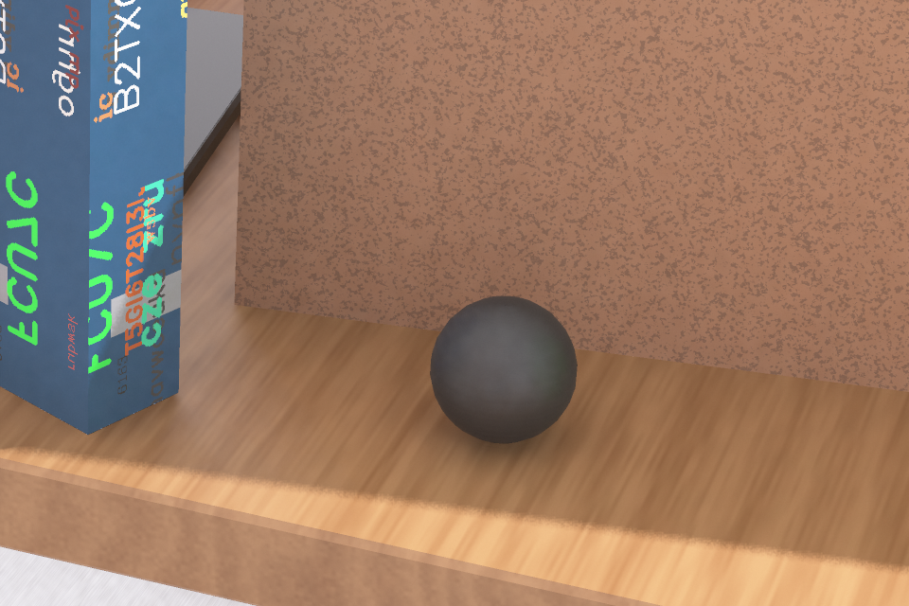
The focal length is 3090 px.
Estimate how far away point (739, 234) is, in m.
0.931
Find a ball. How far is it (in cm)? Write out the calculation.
Position in the image: (504, 369)
Opposite edges: (437, 336), (569, 402)
Size in pixels = √((569 − 437)² + (402 − 336)²) = 148 px
Physical size ≈ 4.2 cm
Distance from the camera = focal length × physical size / size in pixels = 3090 × 4.2 / 148 = 87.7 cm
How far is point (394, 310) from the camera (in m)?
0.961
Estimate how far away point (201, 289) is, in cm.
97.7
